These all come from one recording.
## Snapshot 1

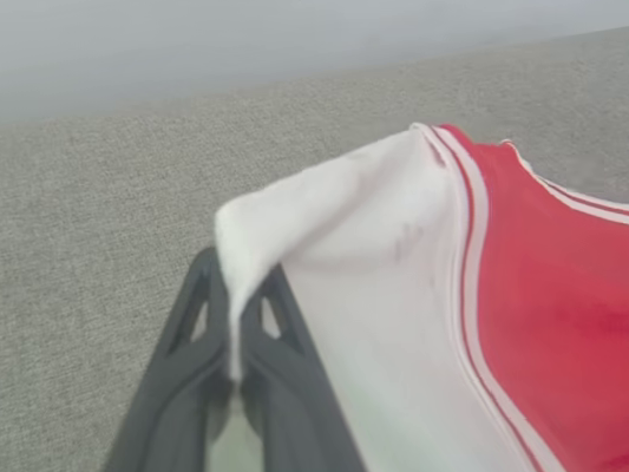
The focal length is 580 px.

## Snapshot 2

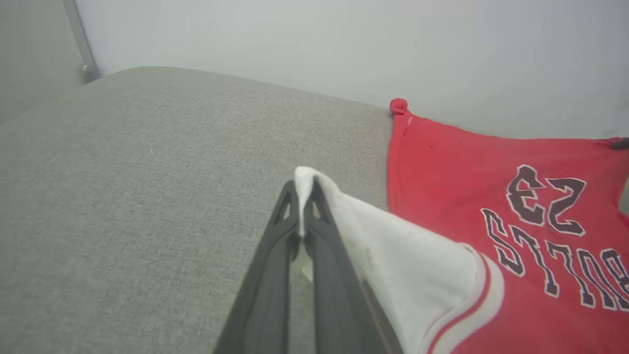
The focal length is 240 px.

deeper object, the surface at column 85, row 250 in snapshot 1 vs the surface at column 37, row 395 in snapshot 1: surface at column 85, row 250 in snapshot 1
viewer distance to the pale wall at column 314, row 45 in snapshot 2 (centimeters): 54.0
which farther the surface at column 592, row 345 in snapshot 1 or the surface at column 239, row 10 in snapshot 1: surface at column 239, row 10 in snapshot 1
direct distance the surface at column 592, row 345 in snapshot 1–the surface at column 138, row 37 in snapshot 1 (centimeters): 38.2
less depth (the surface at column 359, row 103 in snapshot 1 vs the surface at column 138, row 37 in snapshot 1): surface at column 359, row 103 in snapshot 1
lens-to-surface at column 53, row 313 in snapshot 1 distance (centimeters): 22.2
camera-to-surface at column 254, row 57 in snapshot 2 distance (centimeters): 57.1
